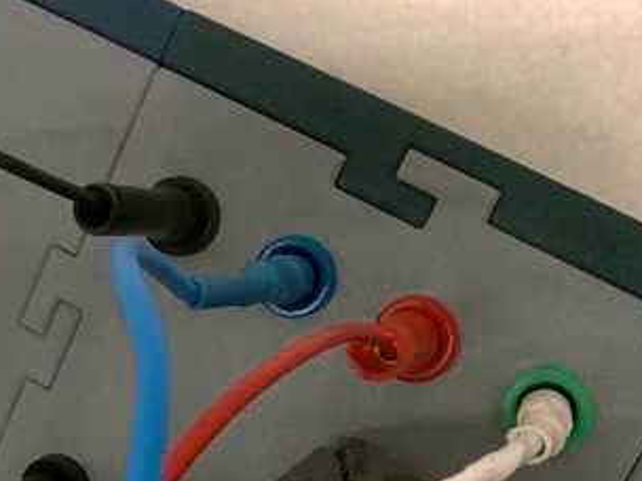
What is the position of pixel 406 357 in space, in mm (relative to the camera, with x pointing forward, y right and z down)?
(137, 13, 18)

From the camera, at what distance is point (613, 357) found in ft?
0.444

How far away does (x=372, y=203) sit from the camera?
14.5 centimetres

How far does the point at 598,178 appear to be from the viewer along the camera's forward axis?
15.0 centimetres

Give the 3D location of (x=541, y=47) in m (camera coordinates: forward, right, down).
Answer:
(0.153, 0.036, -0.032)

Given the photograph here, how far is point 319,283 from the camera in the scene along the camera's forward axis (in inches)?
5.73

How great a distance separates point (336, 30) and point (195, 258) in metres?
0.047

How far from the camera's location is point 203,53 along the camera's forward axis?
0.502 ft

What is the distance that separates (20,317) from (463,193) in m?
0.083

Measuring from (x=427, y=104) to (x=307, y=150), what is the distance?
2.4cm

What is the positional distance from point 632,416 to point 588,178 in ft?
0.132

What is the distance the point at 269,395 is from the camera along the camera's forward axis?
0.150 meters

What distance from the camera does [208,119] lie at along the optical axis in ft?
0.500

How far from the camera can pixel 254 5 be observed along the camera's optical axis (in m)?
0.165

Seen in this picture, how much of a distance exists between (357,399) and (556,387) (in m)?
0.031

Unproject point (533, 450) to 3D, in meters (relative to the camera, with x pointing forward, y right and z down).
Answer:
(0.122, 0.029, 0.029)

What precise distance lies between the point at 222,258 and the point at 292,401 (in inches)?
1.06

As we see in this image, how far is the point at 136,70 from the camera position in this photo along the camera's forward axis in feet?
0.512
